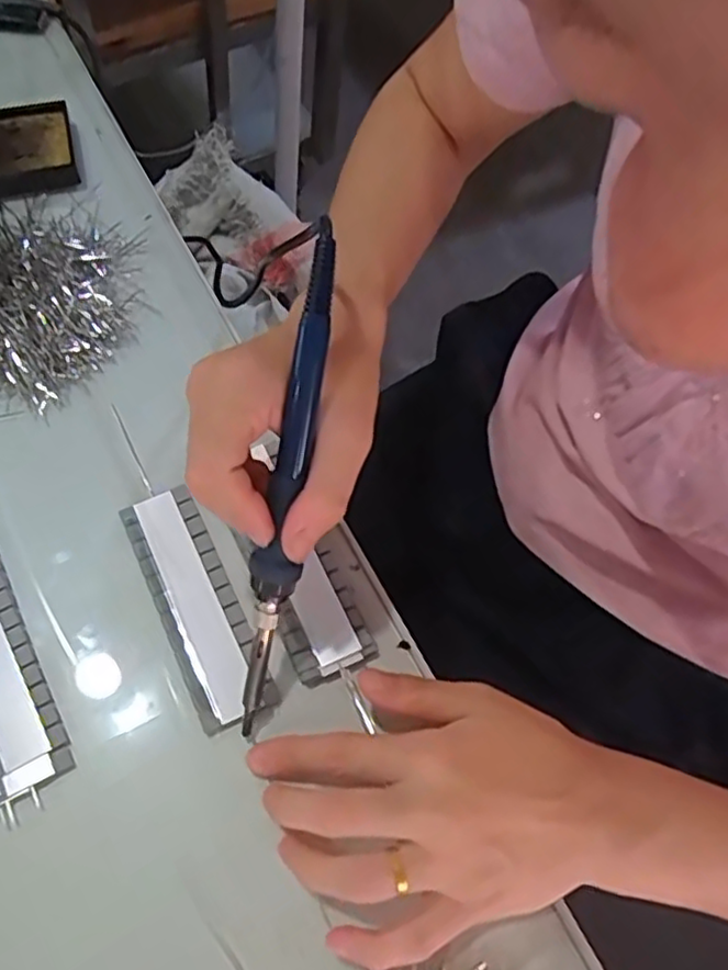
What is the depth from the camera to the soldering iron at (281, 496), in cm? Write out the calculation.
Opposite edges: (313, 224), (251, 736)
Physical size across the line of sight ~ 21.5 cm
Size in the image = sqrt((313 - 251)**2 + (736 - 224)**2) = 516 px
Focal length ~ 720 px
Depth = focal length * physical size / size in the image = 720 * 21.5 / 516 = 30.0 cm
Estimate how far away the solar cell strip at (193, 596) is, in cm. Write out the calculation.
Opposite edges: (151, 497), (239, 720)
Physical size across the line of sight ~ 12.2 cm
Size in the image = sqrt((239 - 151)**2 + (720 - 497)**2) = 240 px
Depth = focal length * physical size / size in the image = 720 * 12.2 / 240 = 36.6 cm
